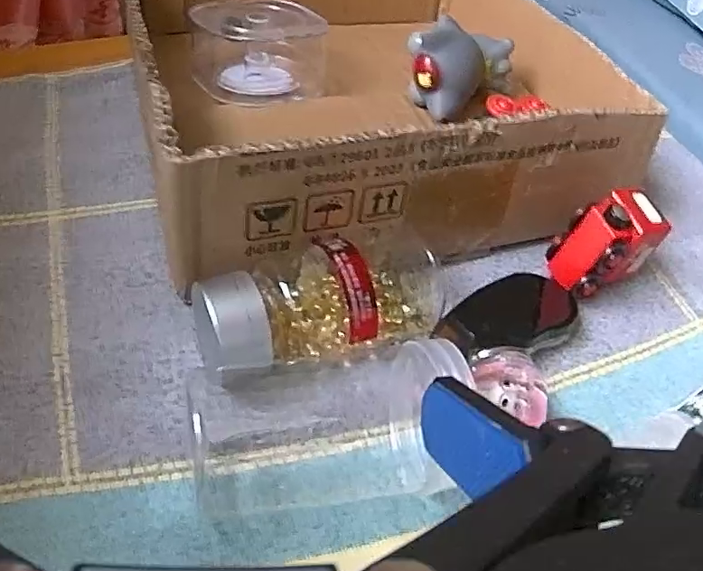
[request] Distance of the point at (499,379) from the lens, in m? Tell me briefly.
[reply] Somewhere near 0.243 metres.
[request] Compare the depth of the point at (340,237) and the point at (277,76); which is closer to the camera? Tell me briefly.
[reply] The point at (340,237), by the look of it.
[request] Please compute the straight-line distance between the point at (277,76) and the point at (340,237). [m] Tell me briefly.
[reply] I get 0.133 metres.
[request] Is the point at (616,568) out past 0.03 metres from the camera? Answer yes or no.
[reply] Yes
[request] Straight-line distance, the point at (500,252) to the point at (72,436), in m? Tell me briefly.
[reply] That's roughly 0.218 metres.
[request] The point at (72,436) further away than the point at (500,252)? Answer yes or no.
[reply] No
